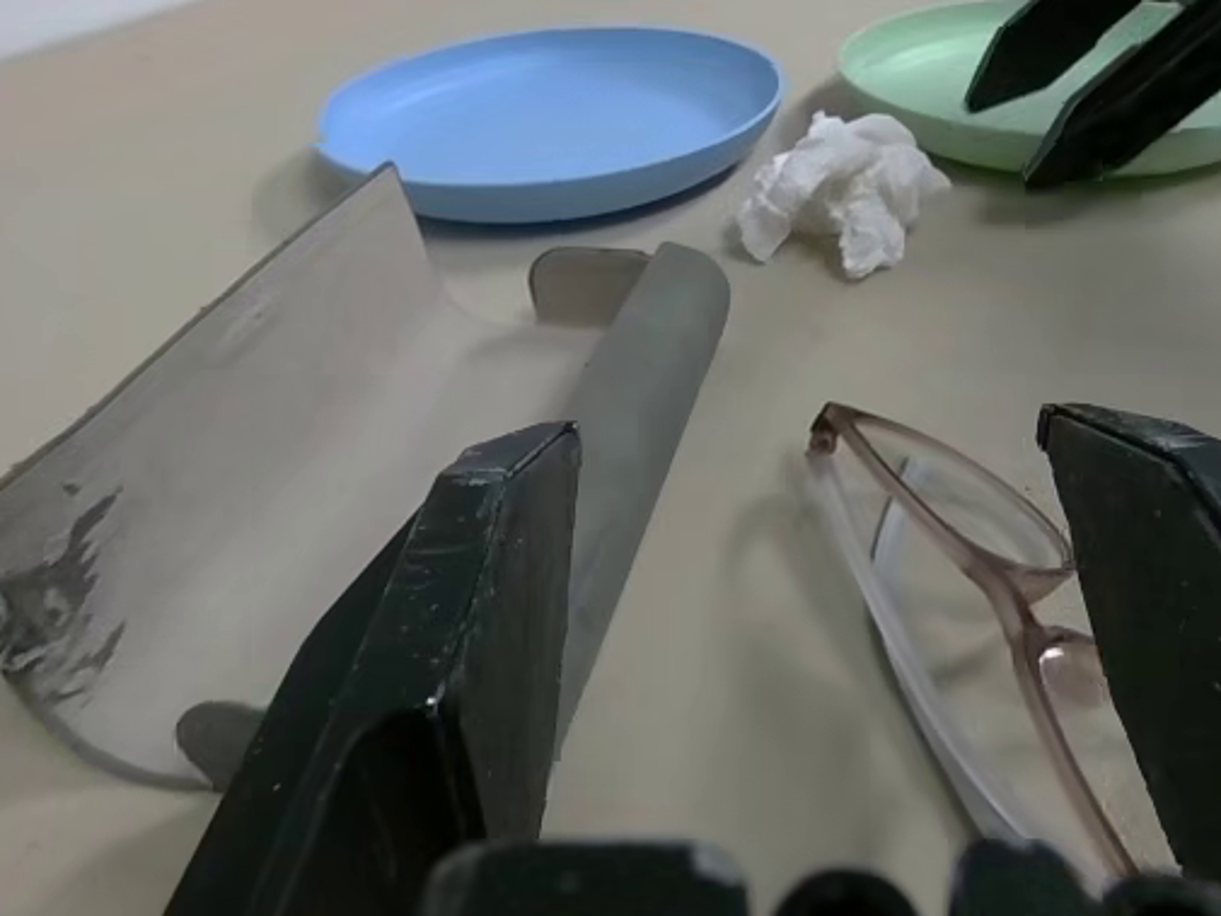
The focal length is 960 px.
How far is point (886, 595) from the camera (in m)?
0.18
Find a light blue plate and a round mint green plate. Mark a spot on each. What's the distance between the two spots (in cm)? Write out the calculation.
Light blue plate: pixel (540, 95), depth ≈ 42.9 cm
Round mint green plate: pixel (912, 64), depth ≈ 45.3 cm
Difference across the image ≈ 17.4 cm
Depth difference = 45.3 - 42.9 = 2.4 cm
Distance = sqrt(difference across the image^2 + depth difference^2) = sqrt(17.4^2 + 2.4^2) = 17.6 cm
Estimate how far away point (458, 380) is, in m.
0.25
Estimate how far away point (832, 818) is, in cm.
14.9
